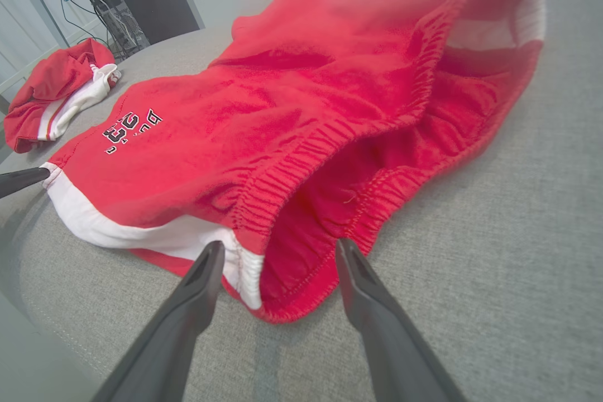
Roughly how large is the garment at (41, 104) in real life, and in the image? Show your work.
Real size ≈ 17.6 cm
Endpoints: (5, 137), (107, 48)
Size in pixels = √((107 − 5)² + (137 − 48)²) = 135 px
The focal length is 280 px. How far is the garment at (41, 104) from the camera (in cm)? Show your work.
Depth = focal length × real size / size in pixels = 280 × 17.6 / 135 = 36.5 cm
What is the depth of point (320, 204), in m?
0.13
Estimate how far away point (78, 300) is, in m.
0.19
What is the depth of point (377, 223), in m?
0.12
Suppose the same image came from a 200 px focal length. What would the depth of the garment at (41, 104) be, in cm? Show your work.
Depth = focal length × real size / size in pixels = 200 × 17.6 / 135 = 26.1 cm
